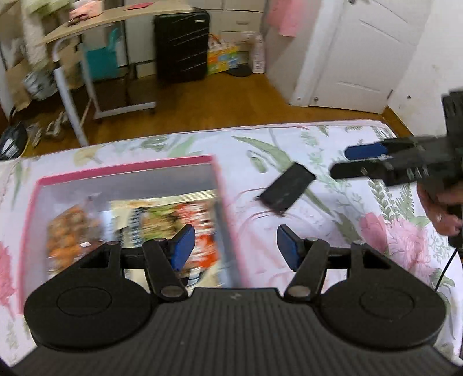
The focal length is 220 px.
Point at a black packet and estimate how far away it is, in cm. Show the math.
Location: (286, 185)
Opposite edges: (277, 178), (298, 199)
Size in the image = √((298 - 277)² + (199 - 178)²) = 30 px
Physical size ≈ 5.4 cm
Depth = focal length × physical size / size in the image = 220 × 5.4 / 30 = 39.6 cm
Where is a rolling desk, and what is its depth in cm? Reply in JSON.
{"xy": [95, 23], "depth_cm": 45.6}
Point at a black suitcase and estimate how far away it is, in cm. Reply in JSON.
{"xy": [182, 43], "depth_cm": 115.0}
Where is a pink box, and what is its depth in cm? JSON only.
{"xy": [127, 171], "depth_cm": 26.9}
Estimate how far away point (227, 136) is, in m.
0.477
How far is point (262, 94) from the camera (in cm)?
142.5
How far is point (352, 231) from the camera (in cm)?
34.7
